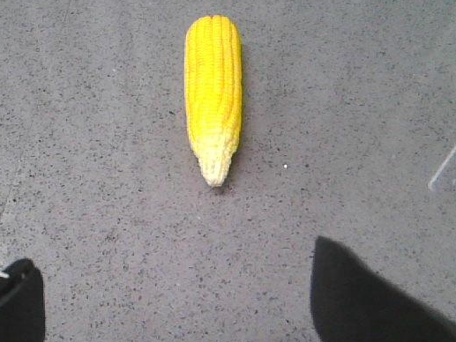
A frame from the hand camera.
### Is the corn left or right of the robot hand?
A. left
B. right
B. right

### Robot, how far forward along the approach axis is the corn from your fingertips?
A. 5.4 cm
B. 9.0 cm
C. 24.7 cm
D. 14.9 cm
C. 24.7 cm

